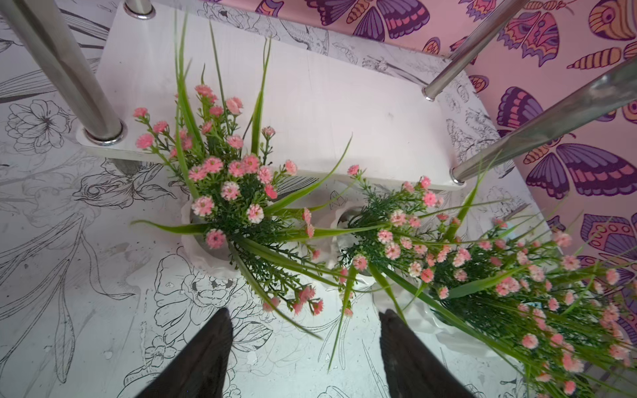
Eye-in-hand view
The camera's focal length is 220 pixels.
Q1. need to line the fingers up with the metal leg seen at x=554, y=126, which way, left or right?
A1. right

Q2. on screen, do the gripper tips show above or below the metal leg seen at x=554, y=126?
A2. below

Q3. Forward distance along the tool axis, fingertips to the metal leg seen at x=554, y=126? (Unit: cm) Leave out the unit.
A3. 20.1

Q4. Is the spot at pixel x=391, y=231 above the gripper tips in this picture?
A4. yes

